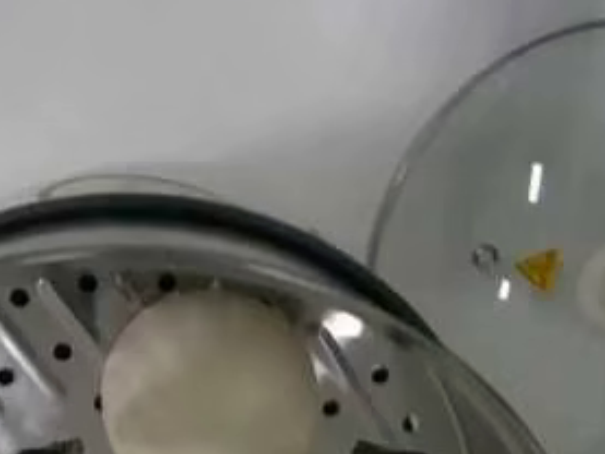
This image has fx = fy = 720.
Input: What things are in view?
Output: A metal steamer tray with holes, a pale round bun-like object, and a clear round glass piece with a small yellow triangle, all over a white surface.
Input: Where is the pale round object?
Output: The large pale round object is on the metal tray with holes.
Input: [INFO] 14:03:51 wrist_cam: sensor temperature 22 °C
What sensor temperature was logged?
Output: The logged sensor temperature was 22 °C.
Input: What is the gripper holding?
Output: Nothing that can be seen.
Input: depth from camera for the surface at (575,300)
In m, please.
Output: around 0.474 metres
